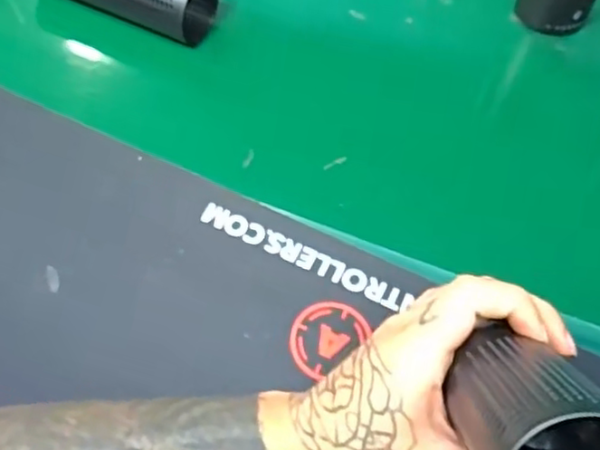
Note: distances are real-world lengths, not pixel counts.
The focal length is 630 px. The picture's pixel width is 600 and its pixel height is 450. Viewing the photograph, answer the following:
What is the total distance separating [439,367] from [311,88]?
1.095 ft

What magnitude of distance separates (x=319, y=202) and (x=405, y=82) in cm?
12.9

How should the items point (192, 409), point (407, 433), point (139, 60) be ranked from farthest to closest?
point (139, 60) → point (192, 409) → point (407, 433)

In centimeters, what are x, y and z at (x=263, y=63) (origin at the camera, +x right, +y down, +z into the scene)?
(-3.3, -14.5, 56.5)

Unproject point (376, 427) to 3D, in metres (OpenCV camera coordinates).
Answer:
(0.034, 0.090, 0.288)

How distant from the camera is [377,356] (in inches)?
11.58

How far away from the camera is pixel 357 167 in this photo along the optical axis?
578 millimetres

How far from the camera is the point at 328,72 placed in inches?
21.74

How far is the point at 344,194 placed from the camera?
0.58 m

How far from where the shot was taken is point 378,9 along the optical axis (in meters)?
0.53

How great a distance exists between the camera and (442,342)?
0.28m

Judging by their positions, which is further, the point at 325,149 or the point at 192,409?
the point at 325,149

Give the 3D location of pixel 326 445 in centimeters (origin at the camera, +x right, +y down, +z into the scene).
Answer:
(1.2, 10.1, 29.8)

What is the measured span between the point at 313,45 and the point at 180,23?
12.6 cm

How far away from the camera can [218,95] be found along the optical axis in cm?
57.5

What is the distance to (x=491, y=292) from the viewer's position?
0.28 meters

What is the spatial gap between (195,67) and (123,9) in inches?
3.23

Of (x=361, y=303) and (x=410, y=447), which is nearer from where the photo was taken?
(x=410, y=447)

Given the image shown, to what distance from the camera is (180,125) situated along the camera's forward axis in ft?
1.90

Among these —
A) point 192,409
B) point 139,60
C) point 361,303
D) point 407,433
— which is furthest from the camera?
point 139,60

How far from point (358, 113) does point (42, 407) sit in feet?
1.19

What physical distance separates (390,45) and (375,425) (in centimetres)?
34.9

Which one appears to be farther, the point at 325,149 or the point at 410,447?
the point at 325,149
